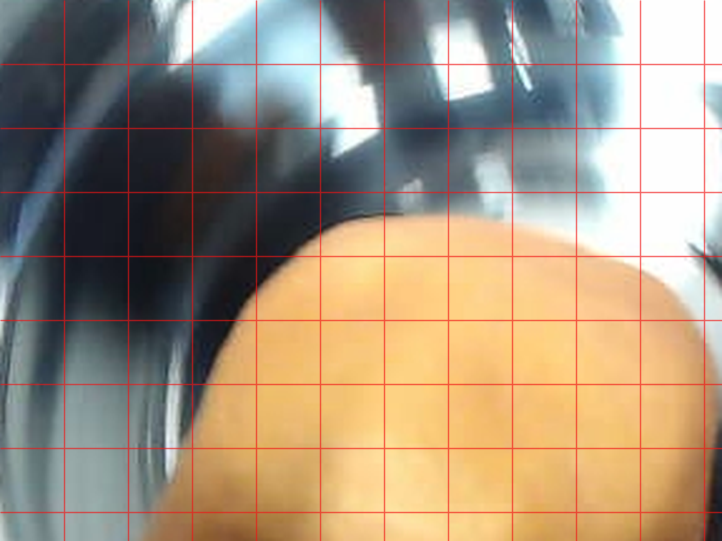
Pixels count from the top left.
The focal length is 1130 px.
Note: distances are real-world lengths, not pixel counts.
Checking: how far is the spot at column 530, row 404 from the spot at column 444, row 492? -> ~1.1 centimeters.
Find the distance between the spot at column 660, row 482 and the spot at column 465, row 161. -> ~20.0 centimeters.
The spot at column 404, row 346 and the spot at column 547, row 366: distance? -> ~1.2 centimeters.
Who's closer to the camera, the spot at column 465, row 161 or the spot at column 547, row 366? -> The spot at column 547, row 366.
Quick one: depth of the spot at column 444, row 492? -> ~8.4 centimeters.
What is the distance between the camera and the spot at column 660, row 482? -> ~9.1 centimeters.
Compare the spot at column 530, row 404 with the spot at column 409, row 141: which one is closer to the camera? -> The spot at column 530, row 404.
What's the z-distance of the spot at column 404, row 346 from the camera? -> ~9.2 centimeters.
